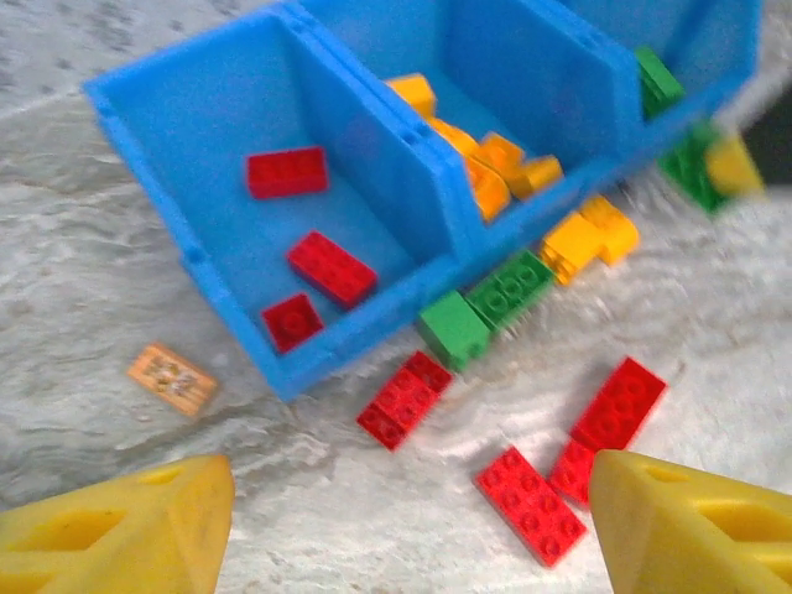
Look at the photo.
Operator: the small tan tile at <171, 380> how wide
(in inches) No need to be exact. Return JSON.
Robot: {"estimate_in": 1}
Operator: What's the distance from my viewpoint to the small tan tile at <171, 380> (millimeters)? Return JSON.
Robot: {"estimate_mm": 327}
